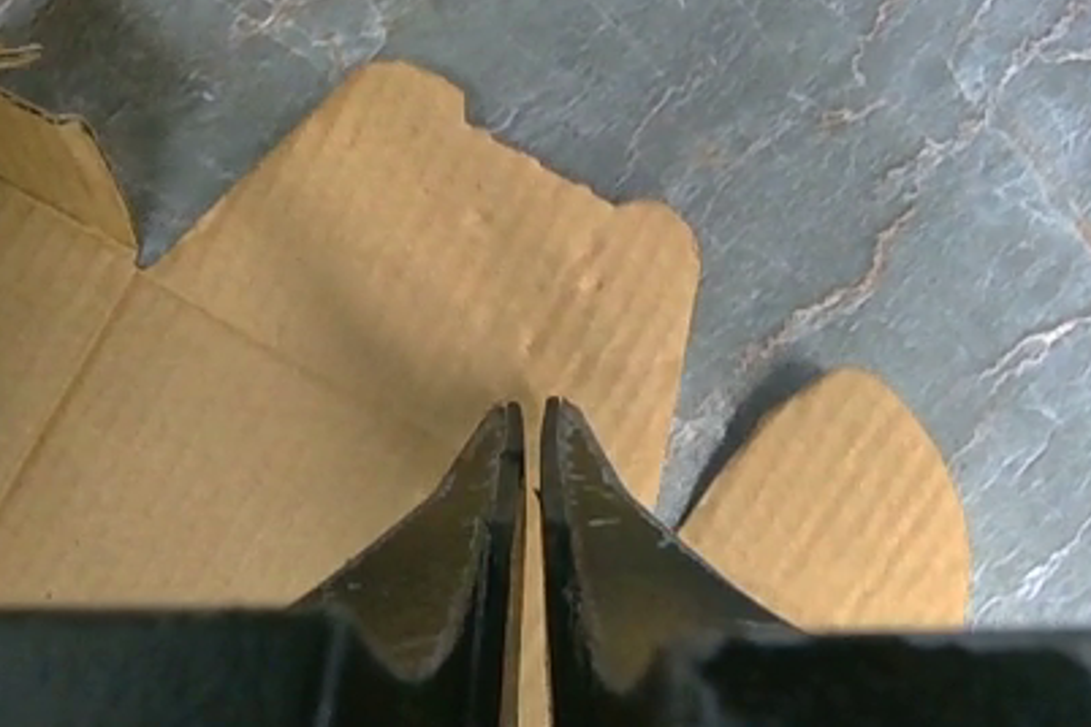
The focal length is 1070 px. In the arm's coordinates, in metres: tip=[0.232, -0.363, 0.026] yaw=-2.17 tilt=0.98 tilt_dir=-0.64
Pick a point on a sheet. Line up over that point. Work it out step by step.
Sheet: pixel (394, 288)
Spot straight below the gripper: (525, 427)
Offset right in the image ≈ -0.020 m
Offset up in the image ≈ 0.020 m
Image right, in the arm's axes = (cos(yaw), sin(yaw)) = (cos(-2.17), sin(-2.17)) = (-0.564, -0.826)
Image up, in the arm's axes = (-sin(yaw), cos(yaw)) = (0.826, -0.564)
Move = offset right · image right + offset up · image up = -0.020 · (-0.564, -0.826) + 0.020 · (0.826, -0.564) = (0.028, 0.005) m
New position = tip + move = (0.232, -0.363) + (0.028, 0.005) = (0.260, -0.358) m
Distance to move = √(0.028² + 0.005²) = 0.028 m
Lined up to begin with (within 0.02 m)? 0.028 ≥ 0.02, so no
